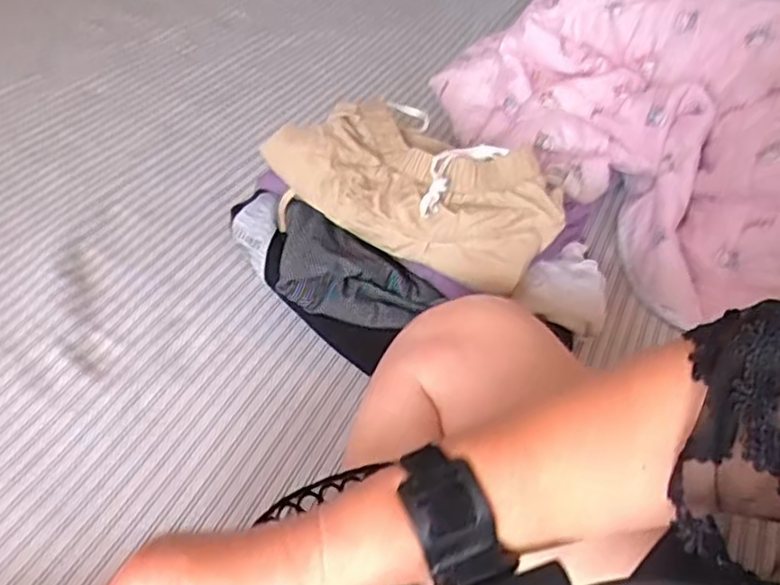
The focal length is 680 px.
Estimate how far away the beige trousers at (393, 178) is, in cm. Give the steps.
Endpoints: (278, 129), (548, 246)
Real size ≈ 28.1 cm
Size in the image = √((548 - 278)² + (246 - 129)²) = 294 px
Distance from the camera = focal length × real size / size in the image = 680 × 28.1 / 294 = 65.0 cm
